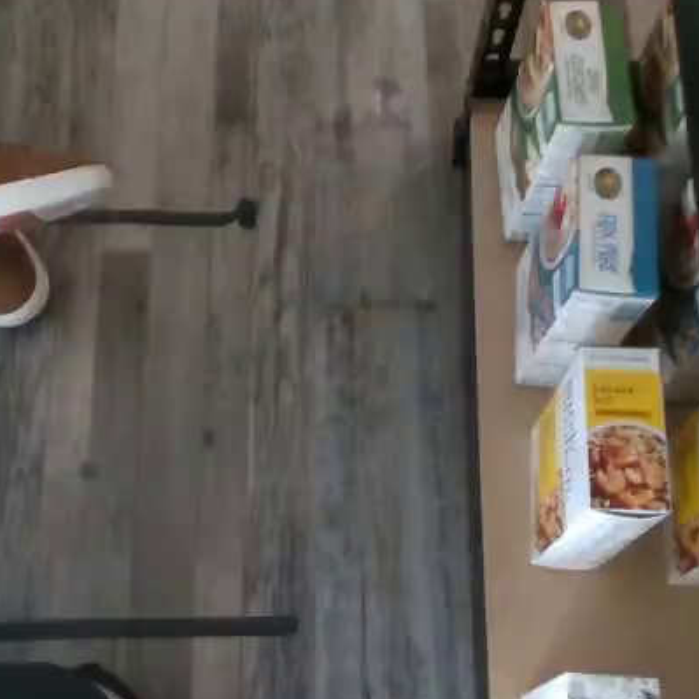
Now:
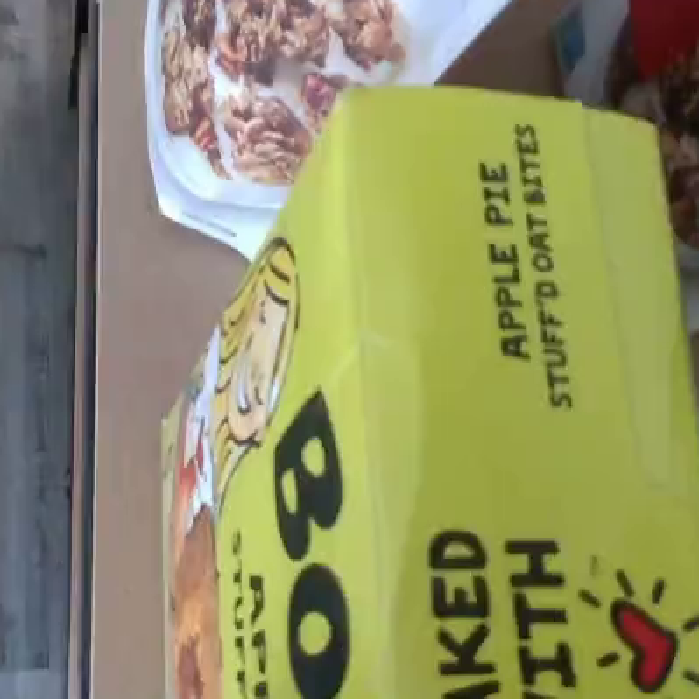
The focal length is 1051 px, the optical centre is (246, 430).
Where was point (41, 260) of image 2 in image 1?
[431, 313]
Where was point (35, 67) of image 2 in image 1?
[419, 134]
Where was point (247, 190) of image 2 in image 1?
out of view
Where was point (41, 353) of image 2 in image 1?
[435, 401]
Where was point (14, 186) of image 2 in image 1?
[404, 246]
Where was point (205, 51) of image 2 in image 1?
out of view
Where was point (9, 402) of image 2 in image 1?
[408, 448]
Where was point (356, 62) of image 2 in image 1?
out of view
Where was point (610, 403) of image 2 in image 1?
out of view
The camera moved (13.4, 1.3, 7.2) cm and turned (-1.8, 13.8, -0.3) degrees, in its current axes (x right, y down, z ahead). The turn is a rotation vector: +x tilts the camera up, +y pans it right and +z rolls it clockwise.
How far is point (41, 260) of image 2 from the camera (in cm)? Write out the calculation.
Same point in image 1: (431, 313)
Lens distortion: small
Without the rotation = (431, 313) rotated by (1.8, -13.8, 0.3) degrees = (177, 281)
Disparity in x = 177 - 41 = 136 px
Pixels from centre = 177 - 246 = -69 px
Depth = (focal length · move right - pixels from centre · move ahead) / disparity = (1051 · 13.4 - (-69) · 7.2) / 136 = (14083.4 - (-496.8)) / 136 = 14580.2 / 136 = 107.2 cm
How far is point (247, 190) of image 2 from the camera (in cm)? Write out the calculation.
Same point in image 1: out of view, so can't triangulate
Estimated depth ≈ 27.0 cm
